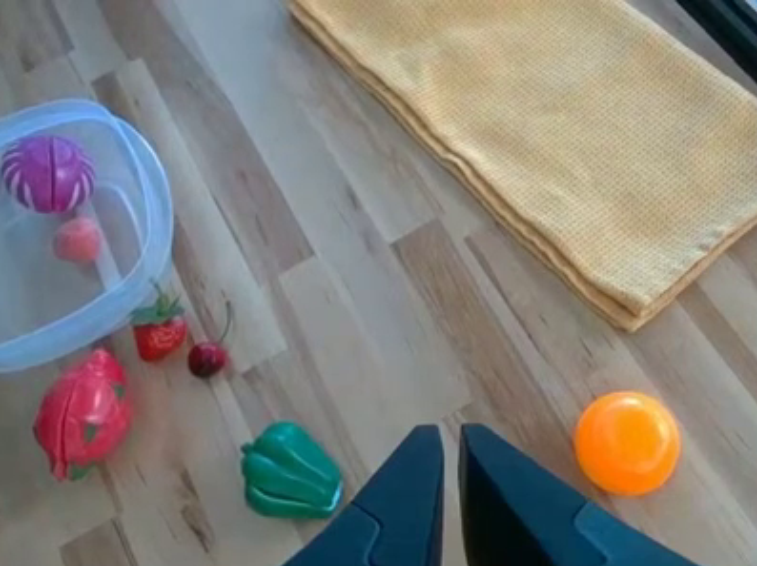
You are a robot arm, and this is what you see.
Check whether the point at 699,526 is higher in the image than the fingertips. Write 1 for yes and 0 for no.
0
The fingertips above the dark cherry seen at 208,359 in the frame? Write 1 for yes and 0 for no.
0
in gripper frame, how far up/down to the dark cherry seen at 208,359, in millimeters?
89 down
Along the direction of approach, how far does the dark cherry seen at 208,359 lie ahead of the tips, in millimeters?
268
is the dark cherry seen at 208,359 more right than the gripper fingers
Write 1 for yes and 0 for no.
0
